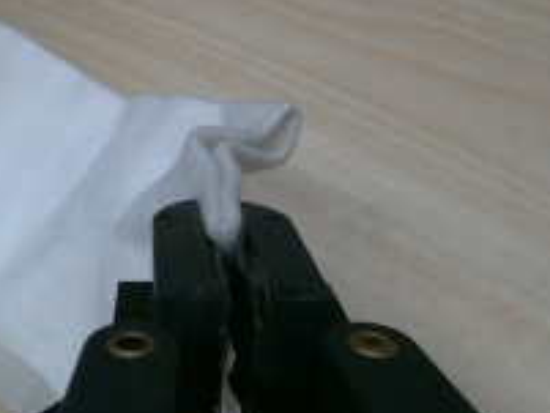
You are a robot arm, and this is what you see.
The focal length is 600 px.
What is the true 3D distance from the spot at <518, 211> to the spot at <392, 397>, in millimetres?
Answer: 134
What is the true 3D distance from the spot at <6, 206> to the spot at <149, 113>, in millimetres?
Answer: 50
What is the true 3D distance from the spot at <482, 209> to the spot at <351, 381>, in millimetres?
Answer: 131
The spot at <129, 244> is how far from the camera, in millimetres?
Answer: 130
What depth would a depth sensor at the camera report for the spot at <6, 206>, in millimetres?
Answer: 163
What's the depth of the spot at <482, 209> in this frame, in millimetres?
Answer: 186
What's the distance to the spot at <351, 381> from the camera position, in millimetres?
Answer: 67
How far is the spot at <392, 397> from where the picture was taken, in millimetres?
Answer: 64
